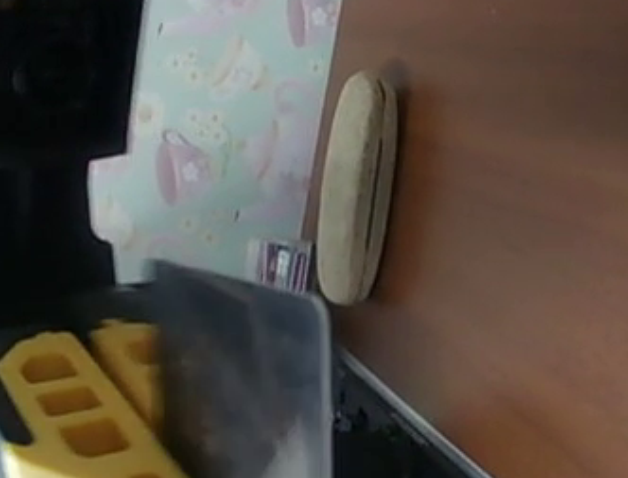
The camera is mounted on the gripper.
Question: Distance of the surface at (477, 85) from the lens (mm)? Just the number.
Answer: 468

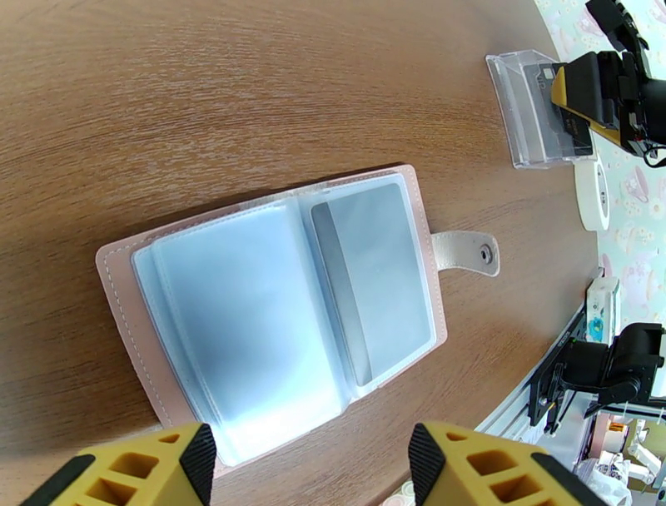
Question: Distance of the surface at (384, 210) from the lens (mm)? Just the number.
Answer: 158

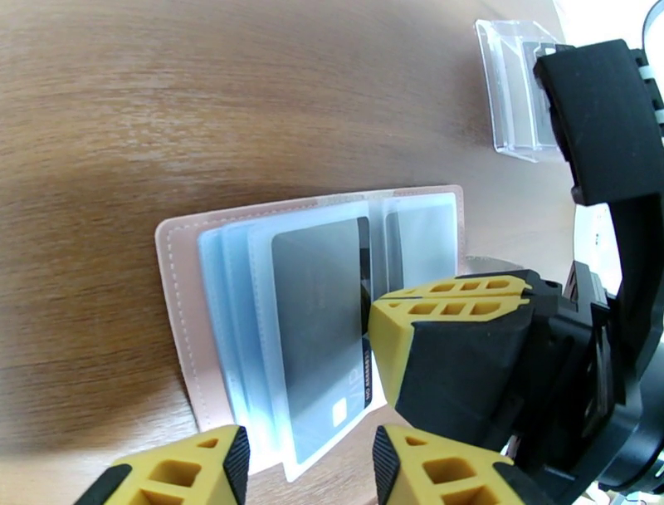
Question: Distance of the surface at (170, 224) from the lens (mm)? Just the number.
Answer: 96

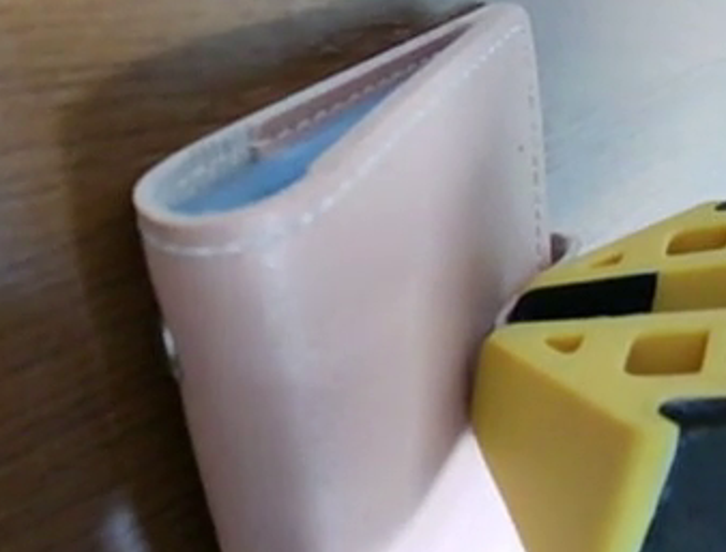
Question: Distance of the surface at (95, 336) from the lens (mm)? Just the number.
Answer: 85

